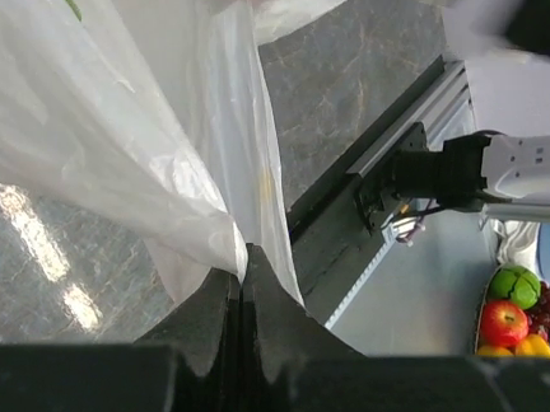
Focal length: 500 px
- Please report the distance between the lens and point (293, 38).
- 51.6 centimetres
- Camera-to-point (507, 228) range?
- 105.5 centimetres
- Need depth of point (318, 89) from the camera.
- 55.7 centimetres
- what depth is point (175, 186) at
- 11.8 centimetres
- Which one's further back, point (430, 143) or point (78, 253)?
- point (430, 143)
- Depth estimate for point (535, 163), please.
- 52.4 centimetres
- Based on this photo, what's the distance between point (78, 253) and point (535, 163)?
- 45.0 centimetres
